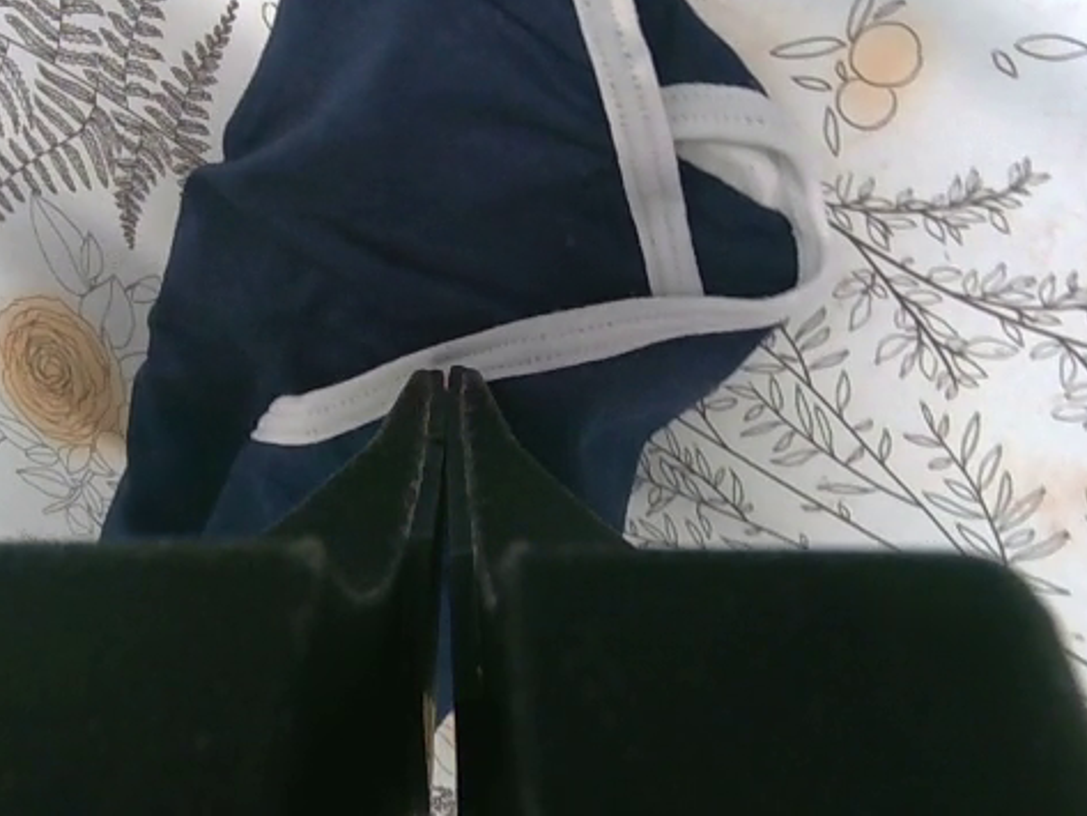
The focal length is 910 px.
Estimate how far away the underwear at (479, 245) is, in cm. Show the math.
Actual span: about 10.1 cm
Endpoints: (226, 135), (742, 361)
Apparent span = sqrt((742 - 226)^2 + (361 - 135)^2) = 563 px
Distance = focal length * actual span / apparent span = 910 * 10.1 / 563 = 16.3 cm
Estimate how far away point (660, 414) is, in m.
0.16
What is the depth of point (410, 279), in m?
0.16
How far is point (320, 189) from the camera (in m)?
0.16
